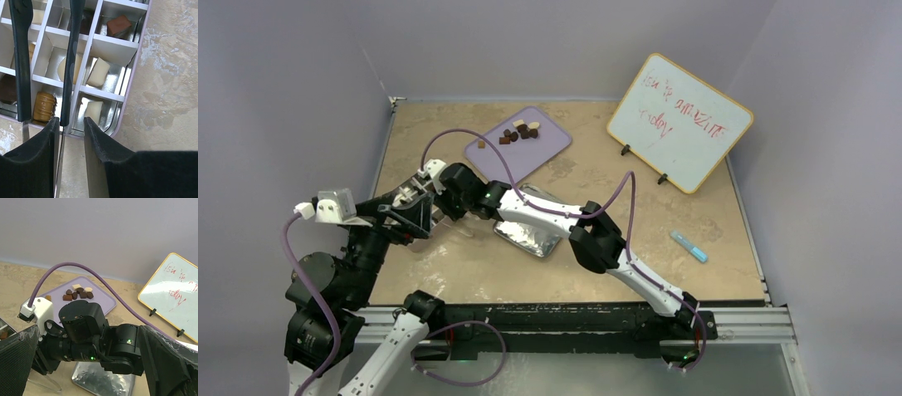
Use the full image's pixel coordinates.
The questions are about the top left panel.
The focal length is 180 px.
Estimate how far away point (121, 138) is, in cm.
20.7
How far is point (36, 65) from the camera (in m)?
0.168
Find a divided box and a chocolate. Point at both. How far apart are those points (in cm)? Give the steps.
Divided box: pixel (118, 46), depth ~ 16.4 cm
Chocolate: pixel (44, 106), depth ~ 19.1 cm
Offset in the image plane ~ 9.1 cm
Depth offset = 19.1 - 16.4 = 2.7 cm
Distance = sqrt(offset in the image plane**2 + depth offset**2) = sqrt(9.1**2 + 2.7**2) = 9.5 cm
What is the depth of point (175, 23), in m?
0.205
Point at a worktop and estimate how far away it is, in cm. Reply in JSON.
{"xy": [184, 82], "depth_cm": 20.2}
